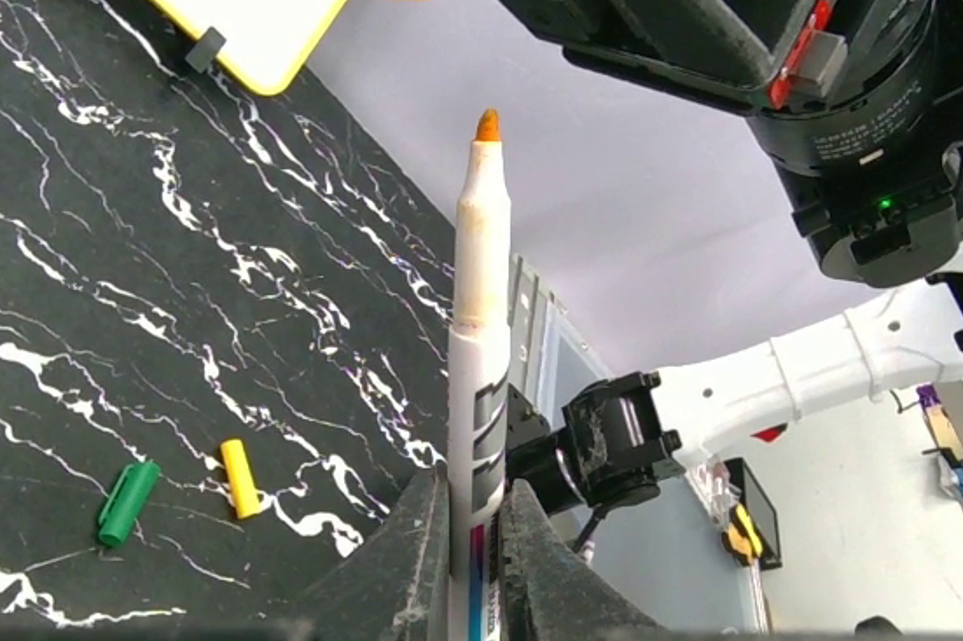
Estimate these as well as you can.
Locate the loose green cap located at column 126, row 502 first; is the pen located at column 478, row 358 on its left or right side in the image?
right
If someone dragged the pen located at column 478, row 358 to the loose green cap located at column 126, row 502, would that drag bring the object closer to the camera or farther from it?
farther
